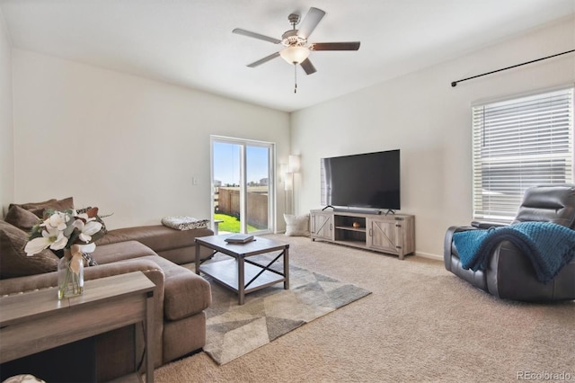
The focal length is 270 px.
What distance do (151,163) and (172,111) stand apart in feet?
3.03

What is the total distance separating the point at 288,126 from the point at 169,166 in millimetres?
2836

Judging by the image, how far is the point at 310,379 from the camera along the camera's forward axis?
4.76ft

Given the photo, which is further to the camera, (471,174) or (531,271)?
(471,174)

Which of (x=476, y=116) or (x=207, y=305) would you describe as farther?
(x=476, y=116)

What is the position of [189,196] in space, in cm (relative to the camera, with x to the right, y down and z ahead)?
(-167, 8, 458)

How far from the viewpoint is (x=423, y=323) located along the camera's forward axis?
2029 mm

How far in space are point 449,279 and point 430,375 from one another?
5.82 feet

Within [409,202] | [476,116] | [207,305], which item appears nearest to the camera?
[207,305]

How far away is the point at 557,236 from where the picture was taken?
2211 millimetres

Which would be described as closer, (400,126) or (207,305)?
(207,305)

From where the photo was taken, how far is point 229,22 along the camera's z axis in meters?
2.70

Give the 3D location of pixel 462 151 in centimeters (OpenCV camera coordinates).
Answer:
(230, -53, 354)

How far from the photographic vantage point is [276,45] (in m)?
3.19

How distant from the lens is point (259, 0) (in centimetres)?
237

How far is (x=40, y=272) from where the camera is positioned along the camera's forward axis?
1.44m

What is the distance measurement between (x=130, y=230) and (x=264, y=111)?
11.3 ft

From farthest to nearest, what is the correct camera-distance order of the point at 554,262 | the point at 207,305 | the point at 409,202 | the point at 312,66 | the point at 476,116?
the point at 409,202 > the point at 476,116 > the point at 312,66 > the point at 554,262 > the point at 207,305

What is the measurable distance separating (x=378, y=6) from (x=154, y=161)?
3605 mm

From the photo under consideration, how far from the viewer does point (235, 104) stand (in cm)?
519

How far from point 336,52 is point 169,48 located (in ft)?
6.61

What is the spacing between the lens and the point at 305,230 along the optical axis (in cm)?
548

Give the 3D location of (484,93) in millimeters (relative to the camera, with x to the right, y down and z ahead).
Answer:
(2457, -1226, 3359)
